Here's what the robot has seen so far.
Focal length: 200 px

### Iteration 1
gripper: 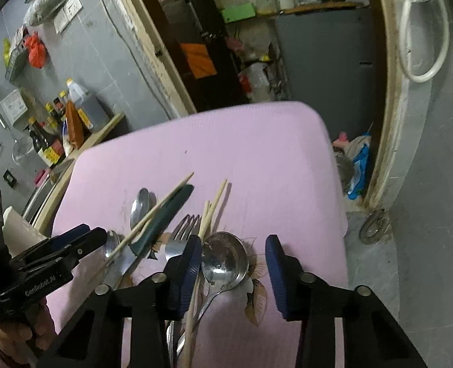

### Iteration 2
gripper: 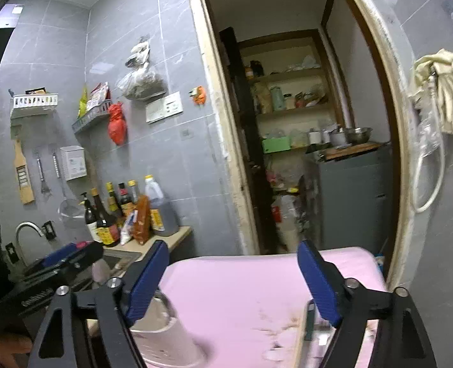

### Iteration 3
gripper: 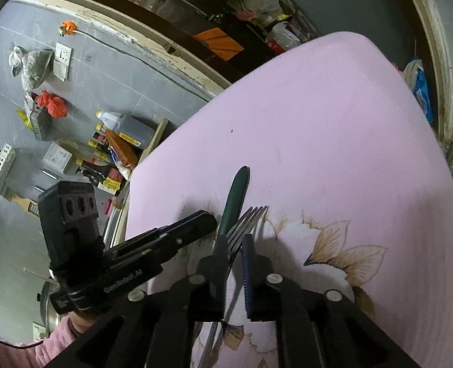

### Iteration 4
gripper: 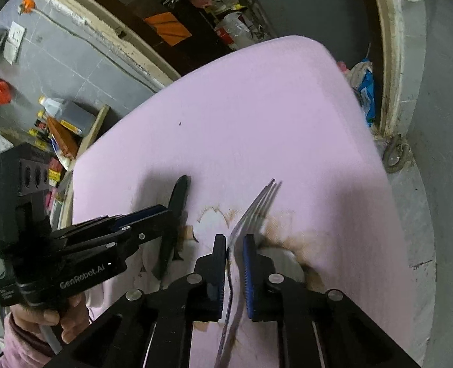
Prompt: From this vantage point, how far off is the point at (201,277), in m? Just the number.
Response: 0.079

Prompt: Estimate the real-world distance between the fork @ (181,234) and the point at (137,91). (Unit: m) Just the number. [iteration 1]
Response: 0.592

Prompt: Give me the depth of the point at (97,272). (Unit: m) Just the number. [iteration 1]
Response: 0.176

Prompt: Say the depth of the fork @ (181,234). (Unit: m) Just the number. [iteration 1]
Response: 0.183

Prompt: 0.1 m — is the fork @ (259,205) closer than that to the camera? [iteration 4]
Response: No

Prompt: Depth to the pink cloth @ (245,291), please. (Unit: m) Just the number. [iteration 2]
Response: 0.375

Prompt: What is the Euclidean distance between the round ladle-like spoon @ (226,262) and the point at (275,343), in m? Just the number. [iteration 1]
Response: 0.068

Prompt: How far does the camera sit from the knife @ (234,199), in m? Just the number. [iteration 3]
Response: 0.164

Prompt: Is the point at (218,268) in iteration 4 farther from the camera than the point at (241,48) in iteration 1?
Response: No

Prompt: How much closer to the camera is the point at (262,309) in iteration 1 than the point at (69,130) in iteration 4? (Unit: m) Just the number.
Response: 0.413

